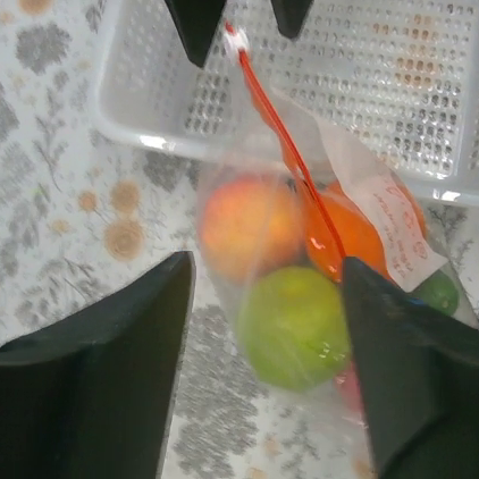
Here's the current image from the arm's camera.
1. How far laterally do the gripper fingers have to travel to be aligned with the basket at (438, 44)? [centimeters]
Right 16.3 cm
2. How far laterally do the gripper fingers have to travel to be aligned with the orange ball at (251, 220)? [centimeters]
Left 1.1 cm
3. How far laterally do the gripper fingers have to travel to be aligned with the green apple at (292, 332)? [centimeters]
Right 1.4 cm
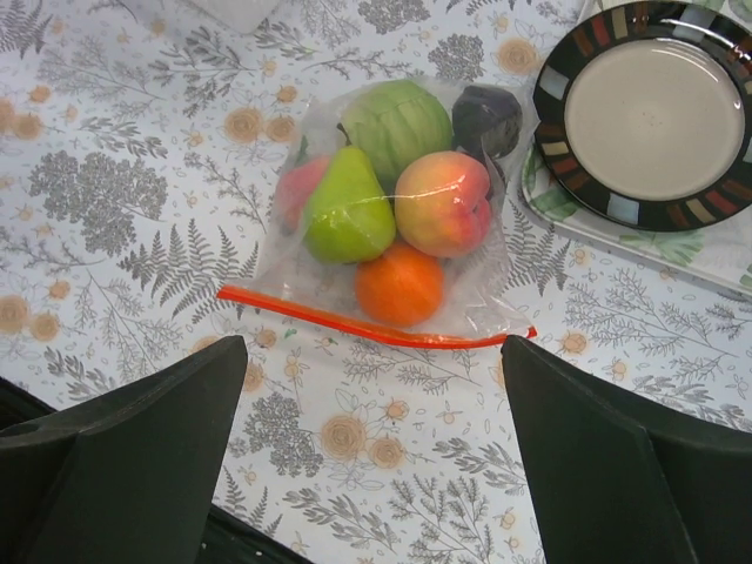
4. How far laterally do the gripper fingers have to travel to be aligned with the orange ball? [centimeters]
Right 2.0 cm
